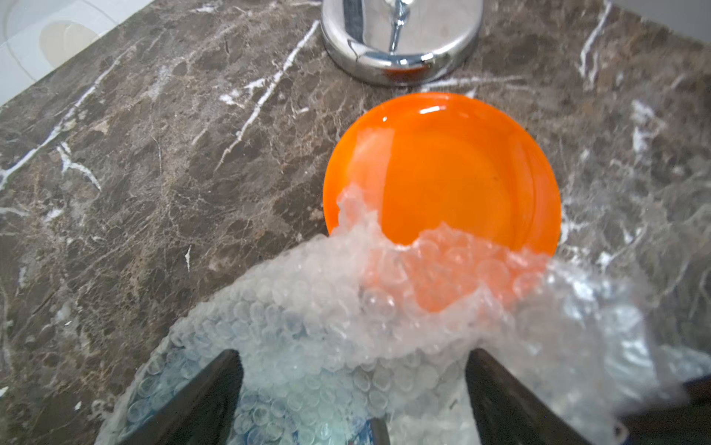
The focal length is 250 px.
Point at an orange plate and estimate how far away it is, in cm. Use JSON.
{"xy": [440, 160], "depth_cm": 18.3}
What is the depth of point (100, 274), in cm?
18.3
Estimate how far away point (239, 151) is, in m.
0.208
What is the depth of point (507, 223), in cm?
16.3
